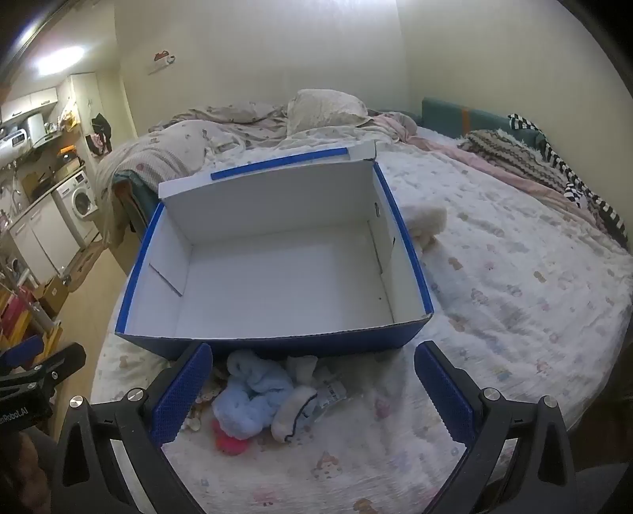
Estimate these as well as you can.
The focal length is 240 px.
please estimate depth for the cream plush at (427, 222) 35.5 centimetres or so.
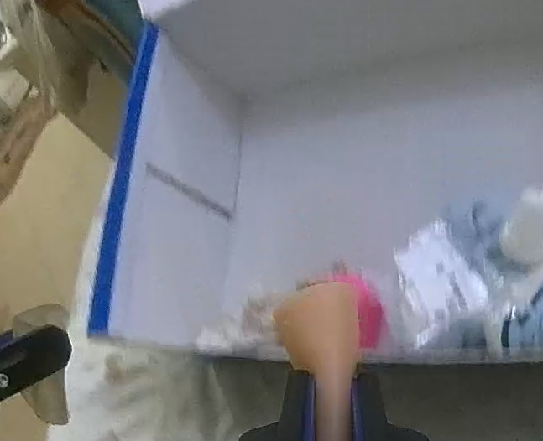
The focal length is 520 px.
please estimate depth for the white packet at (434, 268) 24.4 centimetres or so.
